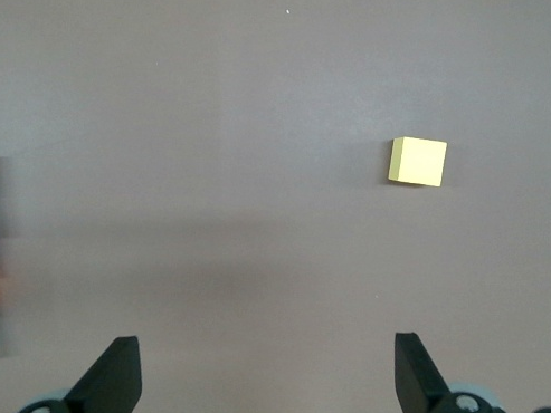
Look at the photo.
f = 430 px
How far back from the lens is the stray yellow block at x=417, y=162?
[A] 58.1 centimeters [B] 122.7 centimeters
-> [A] 58.1 centimeters
Kindly provide the distance between pixel x=309, y=271 and pixel x=409, y=190.
[A] 41.8 centimeters [B] 9.3 centimeters [C] 19.7 centimeters
-> [C] 19.7 centimeters
How far away does pixel x=393, y=195 sit from the point where this was shot?
[A] 64.8 centimeters [B] 133.6 centimeters
-> [A] 64.8 centimeters
